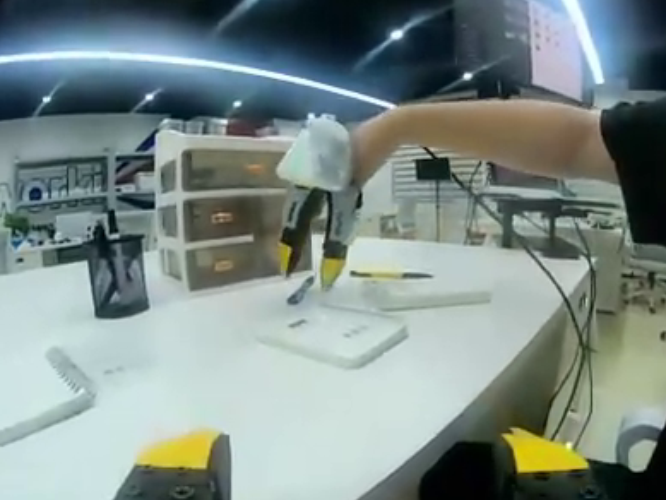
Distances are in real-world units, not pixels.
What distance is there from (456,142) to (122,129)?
5.629 m

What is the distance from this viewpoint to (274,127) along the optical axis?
18.348ft

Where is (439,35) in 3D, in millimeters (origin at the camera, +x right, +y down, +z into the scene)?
(1108, -2384, 3348)

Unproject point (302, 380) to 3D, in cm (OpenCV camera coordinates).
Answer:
(-2.2, 9.0, 23.7)

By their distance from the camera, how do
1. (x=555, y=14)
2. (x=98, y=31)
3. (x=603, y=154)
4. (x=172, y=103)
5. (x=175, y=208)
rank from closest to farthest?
1. (x=603, y=154)
2. (x=175, y=208)
3. (x=555, y=14)
4. (x=98, y=31)
5. (x=172, y=103)

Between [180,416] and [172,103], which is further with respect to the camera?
[172,103]

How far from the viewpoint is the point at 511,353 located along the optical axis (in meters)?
0.257

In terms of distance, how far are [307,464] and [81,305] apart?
46.7 centimetres

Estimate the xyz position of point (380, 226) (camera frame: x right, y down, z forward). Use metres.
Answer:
(0.602, -0.292, 4.533)

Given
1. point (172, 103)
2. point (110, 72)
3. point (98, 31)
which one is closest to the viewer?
point (98, 31)

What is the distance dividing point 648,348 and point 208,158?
8.566ft

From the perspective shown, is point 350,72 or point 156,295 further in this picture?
point 350,72

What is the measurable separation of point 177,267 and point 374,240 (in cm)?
73.6

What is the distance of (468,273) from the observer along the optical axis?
576 millimetres

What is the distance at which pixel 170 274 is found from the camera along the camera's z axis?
1.865ft

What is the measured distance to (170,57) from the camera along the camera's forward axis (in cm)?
316.4

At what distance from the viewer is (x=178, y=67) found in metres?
3.772

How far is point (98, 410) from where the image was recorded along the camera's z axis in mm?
183

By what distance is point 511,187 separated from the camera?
38.30 inches

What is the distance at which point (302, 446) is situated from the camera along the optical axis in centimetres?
16.5

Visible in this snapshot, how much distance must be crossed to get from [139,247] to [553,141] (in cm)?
50.6

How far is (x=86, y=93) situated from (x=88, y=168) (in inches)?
42.11

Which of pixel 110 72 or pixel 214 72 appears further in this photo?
pixel 214 72
